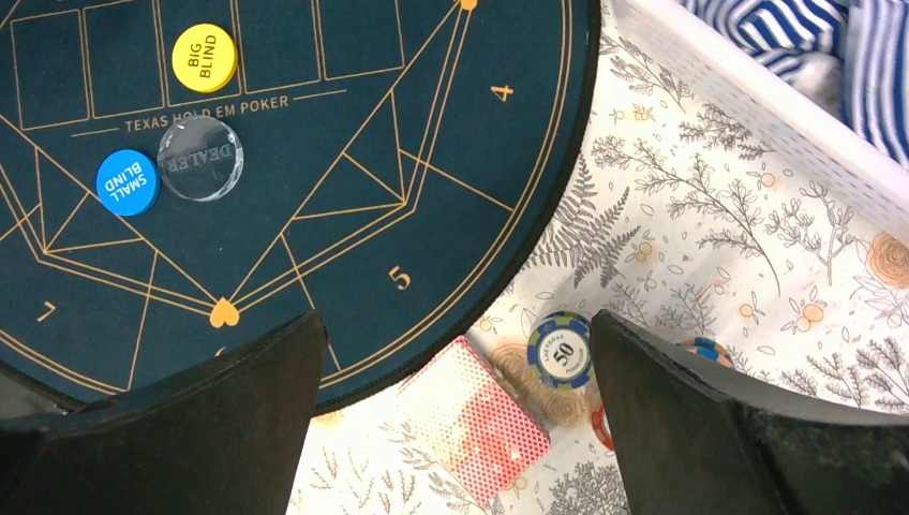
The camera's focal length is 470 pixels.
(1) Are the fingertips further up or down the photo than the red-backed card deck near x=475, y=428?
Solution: Up
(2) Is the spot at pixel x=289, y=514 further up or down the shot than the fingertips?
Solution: Down
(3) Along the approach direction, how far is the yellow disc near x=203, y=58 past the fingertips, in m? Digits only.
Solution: 0.257
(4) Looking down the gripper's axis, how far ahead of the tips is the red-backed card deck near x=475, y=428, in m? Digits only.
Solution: 0.031
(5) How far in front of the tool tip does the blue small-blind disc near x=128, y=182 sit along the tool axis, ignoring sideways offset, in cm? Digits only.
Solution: 18.8
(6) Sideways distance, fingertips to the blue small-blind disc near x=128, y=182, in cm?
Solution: left: 25.1
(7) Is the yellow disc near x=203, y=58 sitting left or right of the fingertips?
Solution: left
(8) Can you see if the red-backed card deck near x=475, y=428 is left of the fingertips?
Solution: No
